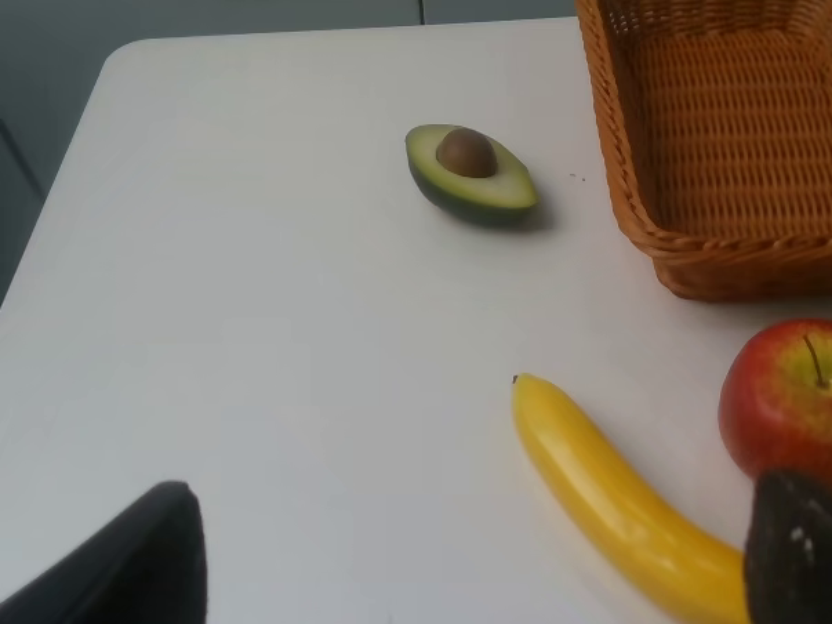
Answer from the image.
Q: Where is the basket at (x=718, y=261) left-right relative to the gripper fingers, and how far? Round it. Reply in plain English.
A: 13 centimetres to the right to line up with the basket at (x=718, y=261).
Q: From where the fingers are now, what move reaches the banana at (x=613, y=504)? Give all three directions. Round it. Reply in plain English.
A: It's 7 centimetres to the right, 15 centimetres down and 20 centimetres forward.
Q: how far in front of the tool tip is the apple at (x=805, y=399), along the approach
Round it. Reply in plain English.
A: About 21 centimetres, forward only.
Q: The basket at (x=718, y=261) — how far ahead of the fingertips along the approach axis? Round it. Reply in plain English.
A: About 28 centimetres, forward only.
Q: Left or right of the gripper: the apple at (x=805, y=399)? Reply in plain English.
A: Right, that's it.
